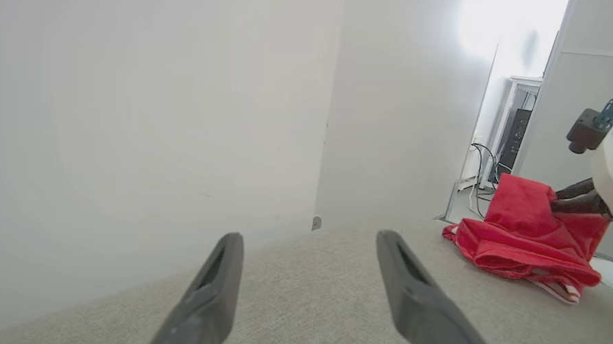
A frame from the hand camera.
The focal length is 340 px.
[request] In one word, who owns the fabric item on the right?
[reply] Unknown
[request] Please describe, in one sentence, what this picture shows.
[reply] Two dark gripper fingers extend over a pale grey surface bordered by plain white walls, while a crumpled red fabric item with white trim lies to the right, held by another dark gripper.
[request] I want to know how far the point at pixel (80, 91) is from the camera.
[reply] I'd say 0.355m.
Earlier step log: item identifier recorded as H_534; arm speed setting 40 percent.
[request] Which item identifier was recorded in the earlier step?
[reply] The recorded item identifier was H_534.
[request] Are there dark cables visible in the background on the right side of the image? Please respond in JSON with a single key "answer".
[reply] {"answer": "yes"}
